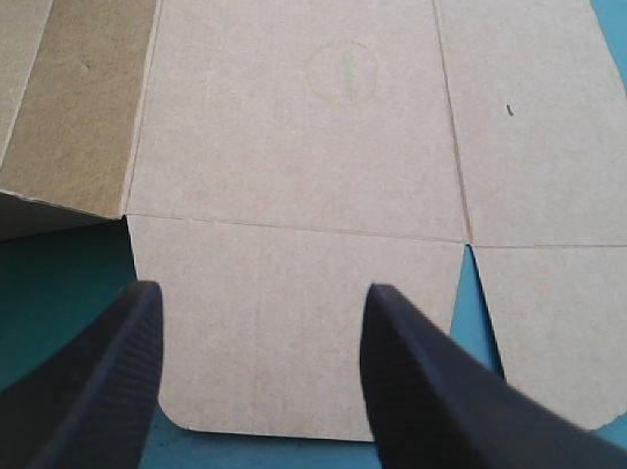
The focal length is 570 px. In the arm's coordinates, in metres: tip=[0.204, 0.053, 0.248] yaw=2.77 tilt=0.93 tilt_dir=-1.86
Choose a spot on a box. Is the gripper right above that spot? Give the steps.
Box: at (292, 96)
Going straight down, the gripper lands at: (292, 433)
Error right in the image ≈ 0.004 m
Error up in the image ≈ 0.186 m
Image right, in the arm's axes = (cos(yaw), sin(yaw)) = (cos(2.77), sin(2.77)) = (-0.932, 0.363)
Image up, in the arm's axes = (-sin(yaw), cos(yaw)) = (-0.363, -0.932)
Move = error right × image right + error up × image up = 0.004 × (-0.932, 0.363) + 0.186 × (-0.363, -0.932) = (-0.071, -0.172) m
New position = tip + move = (0.204, 0.053) + (-0.071, -0.172) = (0.133, -0.119) m
Distance to move = √((-0.071)² + (-0.172)²) = 0.186 m
Lined up (within 0.02 m)? 0.186 ≥ 0.02, so no
